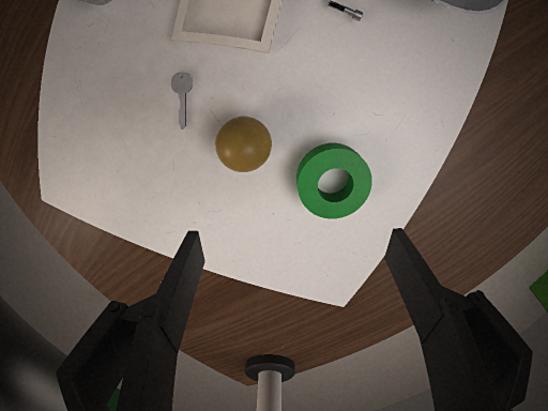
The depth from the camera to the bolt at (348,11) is 0.15 metres.
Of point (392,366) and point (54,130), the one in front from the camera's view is point (54,130).
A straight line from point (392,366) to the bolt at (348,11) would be 2.94 metres long.
